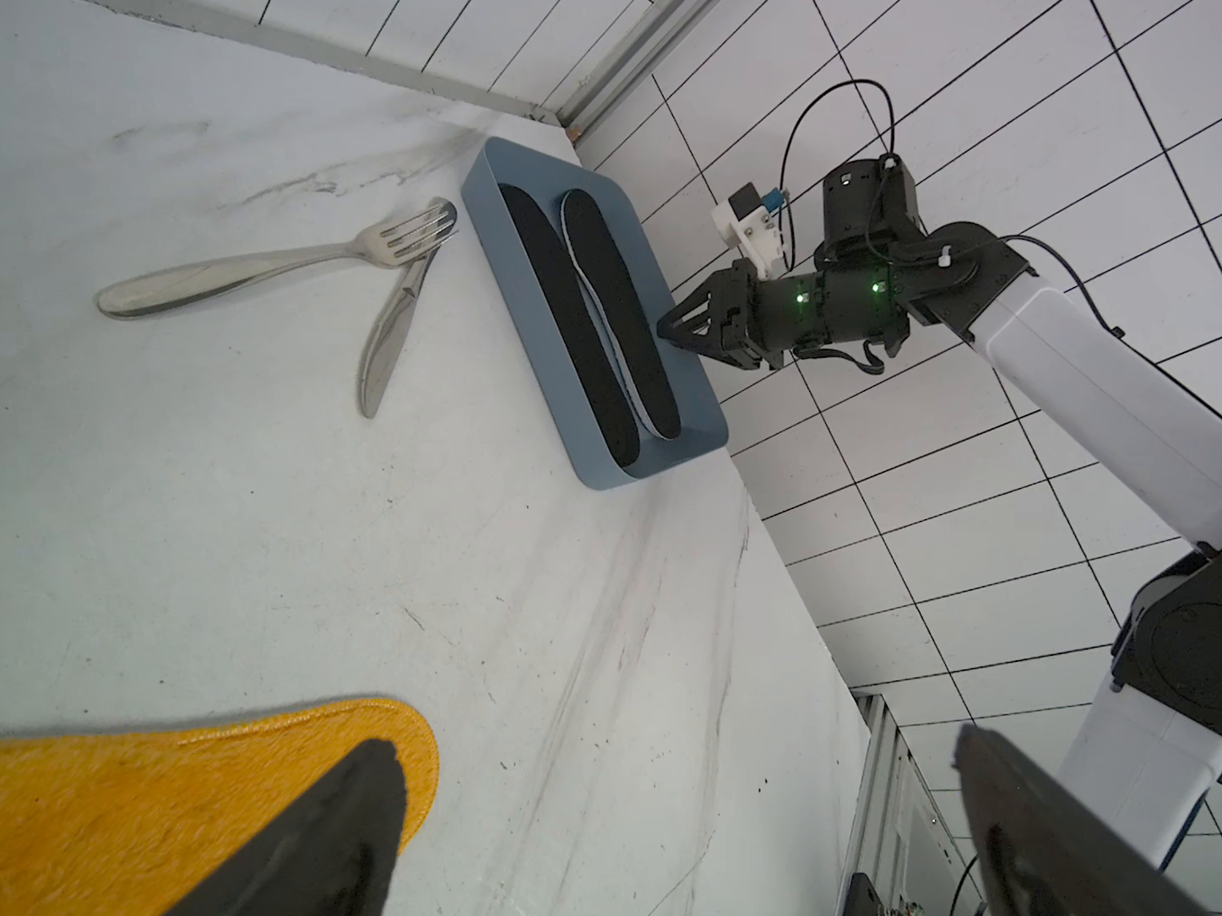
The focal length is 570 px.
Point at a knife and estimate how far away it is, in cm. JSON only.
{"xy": [386, 342], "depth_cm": 33.6}
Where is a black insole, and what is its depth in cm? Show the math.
Location: (544, 247)
Endpoints: (520, 189), (633, 461)
Size in pixels = sqrt((633 - 520)**2 + (461 - 189)**2) = 295 px
Actual size ~ 22.7 cm
Distance from the camera = focal length * actual size / size in pixels = 570 * 22.7 / 295 = 43.9 cm
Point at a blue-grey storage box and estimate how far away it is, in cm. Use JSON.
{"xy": [515, 166], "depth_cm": 46.0}
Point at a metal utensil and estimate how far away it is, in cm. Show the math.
Location: (392, 244)
Endpoints: (105, 314), (454, 223)
Size in pixels = sqrt((454 - 105)**2 + (314 - 223)**2) = 361 px
Actual size ~ 20.9 cm
Distance from the camera = focal length * actual size / size in pixels = 570 * 20.9 / 361 = 33.0 cm
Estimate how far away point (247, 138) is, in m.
0.314
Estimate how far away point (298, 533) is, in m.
0.262
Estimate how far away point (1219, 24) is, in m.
0.407
